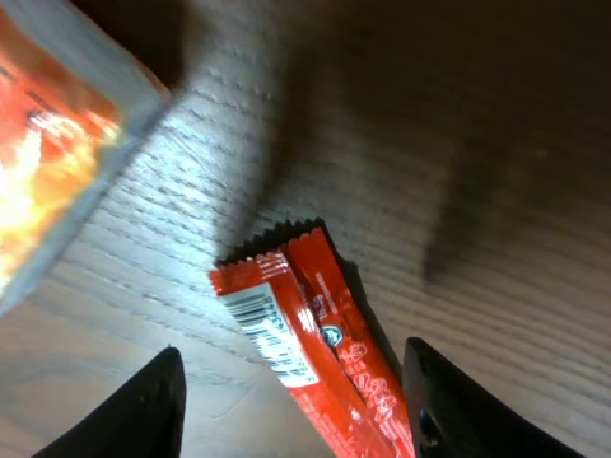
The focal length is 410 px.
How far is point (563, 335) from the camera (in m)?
0.114
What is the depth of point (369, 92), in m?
0.087
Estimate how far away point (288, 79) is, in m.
0.087
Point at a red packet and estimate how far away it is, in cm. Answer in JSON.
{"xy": [283, 291], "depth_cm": 10.6}
